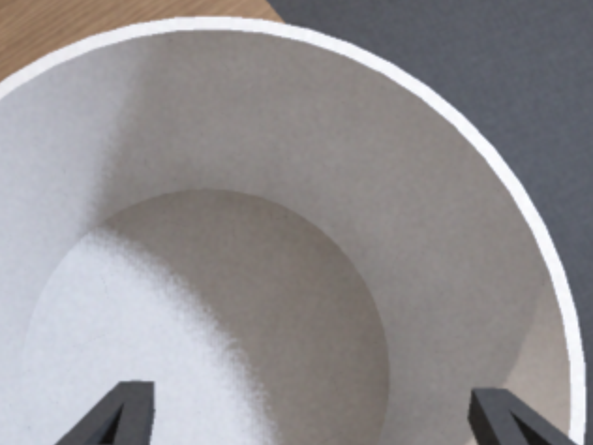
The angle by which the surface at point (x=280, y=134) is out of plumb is 9 deg.
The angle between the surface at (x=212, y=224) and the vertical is 90 deg.
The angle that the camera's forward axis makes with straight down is 14 deg.
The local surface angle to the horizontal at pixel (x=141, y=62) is 83 deg.
